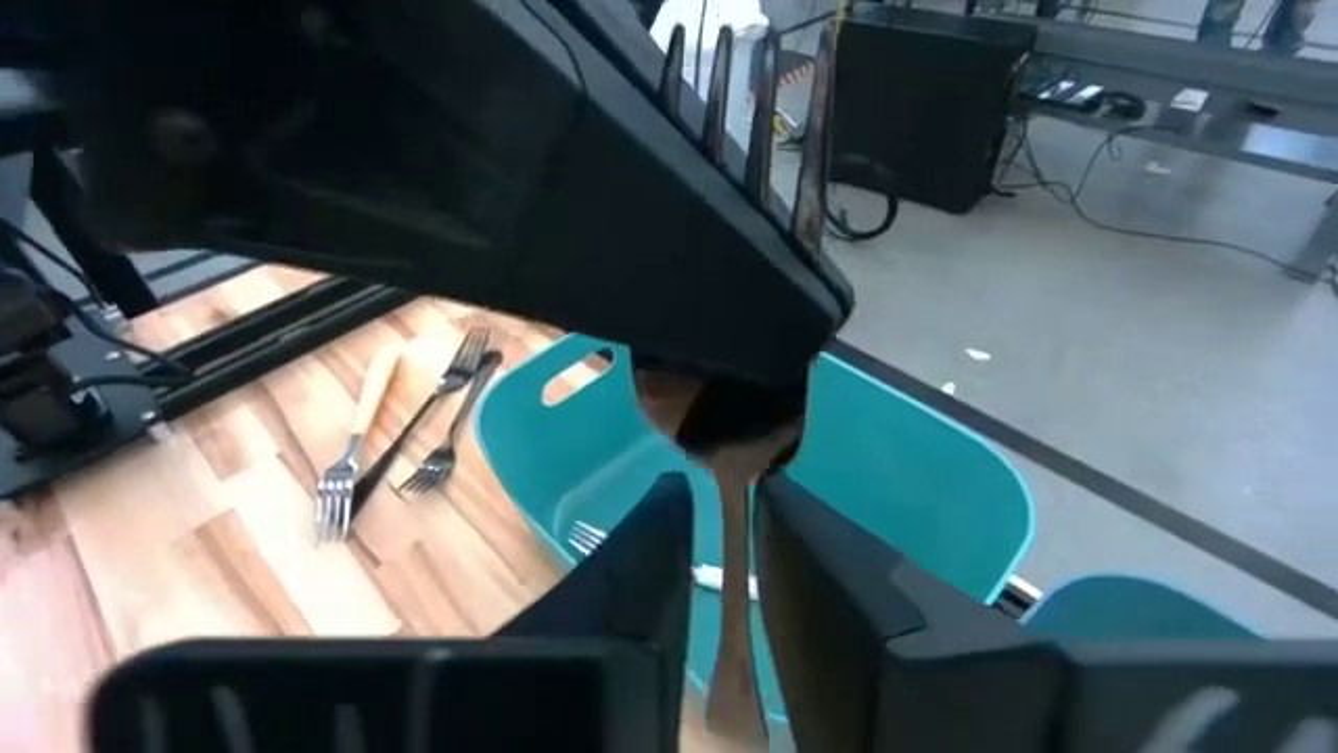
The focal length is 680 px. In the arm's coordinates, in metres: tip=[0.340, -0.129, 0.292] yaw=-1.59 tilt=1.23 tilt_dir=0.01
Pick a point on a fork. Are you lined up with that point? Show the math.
Fork: pixel (736, 521)
Where the gripper would land if lowered straight down: (728, 496)
Error right in the picture ≈ 0.001 m
Error up in the picture ≈ 0.000 m
Picture right, in the arm's axes = (cos(yaw), sin(yaw)) = (cos(-1.59), sin(-1.59)) = (-0.019, -1.000)
Picture up, in the arm's axes = (-sin(yaw), cos(yaw)) = (1.000, -0.019)
Move = error right × picture right + error up × picture up = 0.001 × (-0.019, -1.000) + 0.000 × (1.000, -0.019) = (0.000, -0.001) m
Goal = tip + move = (0.340, -0.129) + (0.000, -0.001) = (0.340, -0.130) m
Distance to move = √(0.000² + (-0.001)²) = 0.001 m
Lined up (within 0.02 m)? 0.001 < 0.02, so yes
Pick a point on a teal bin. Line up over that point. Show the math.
Teal bin: pixel (918, 492)
Where the gripper would land if lowered straight down: (728, 496)
Error right in the picture ≈ 0.122 m
Error up in the picture ≈ 0.188 m
Picture right, in the arm's axes = (cos(yaw), sin(yaw)) = (cos(-1.59), sin(-1.59)) = (-0.019, -1.000)
Picture up, in the arm's axes = (-sin(yaw), cos(yaw)) = (1.000, -0.019)
Move = error right × picture right + error up × picture up = 0.122 × (-0.019, -1.000) + 0.188 × (1.000, -0.019) = (0.186, -0.126) m
Goal = tip + move = (0.340, -0.129) + (0.186, -0.126) = (0.526, -0.255) m
Distance to move = √(0.186² + (-0.126)²) = 0.225 m
Lined up to begin with (within 0.02 m)? 0.225 ≥ 0.02, so no
